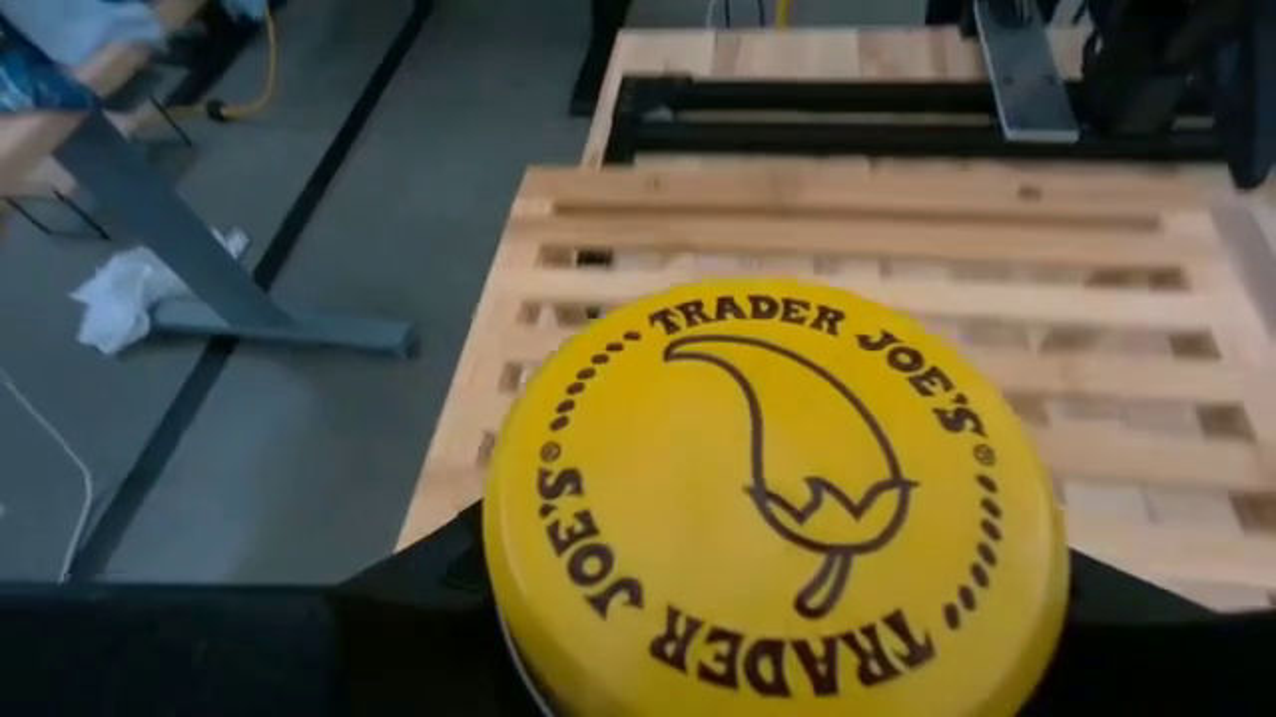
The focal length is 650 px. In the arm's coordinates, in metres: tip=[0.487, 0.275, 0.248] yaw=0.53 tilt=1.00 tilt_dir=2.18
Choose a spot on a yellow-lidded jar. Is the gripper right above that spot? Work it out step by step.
Yellow-lidded jar: pixel (768, 496)
Going straight down, the gripper lands at: (703, 479)
Error right in the picture ≈ 0.007 m
Error up in the picture ≈ -0.023 m
Picture right, in the arm's axes = (cos(yaw), sin(yaw)) = (cos(0.53), sin(0.53)) = (0.863, 0.506)
Picture up, in the arm's axes = (-sin(yaw), cos(yaw)) = (-0.506, 0.863)
Move = error right · picture right + error up · picture up = 0.007 · (0.863, 0.506) + (-0.023) · (-0.506, 0.863) = (0.018, -0.016) m
Target = tip + move = (0.487, 0.275) + (0.018, -0.016) = (0.505, 0.259) m
Length of the move = √(0.018² + (-0.016)²) = 0.024 m
Lined up (within 0.02 m)? 0.024 ≥ 0.02, so no
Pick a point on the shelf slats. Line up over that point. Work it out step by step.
Shelf slats: pixel (1117, 259)
Going straight down, the gripper lands at: (703, 479)
Error right in the picture ≈ 0.146 m
Error up in the picture ≈ 0.114 m
Picture right, in the arm's axes = (cos(yaw), sin(yaw)) = (cos(0.53), sin(0.53)) = (0.863, 0.506)
Picture up, in the arm's axes = (-sin(yaw), cos(yaw)) = (-0.506, 0.863)
Move = error right · picture right + error up · picture up = 0.146 · (0.863, 0.506) + 0.114 · (-0.506, 0.863) = (0.068, 0.172) m
Target = tip + move = (0.487, 0.275) + (0.068, 0.172) = (0.555, 0.447) m
Length of the move = √(0.068² + 0.172²) = 0.185 m
Already lined up (within 0.02 m)? 0.185 ≥ 0.02, so no
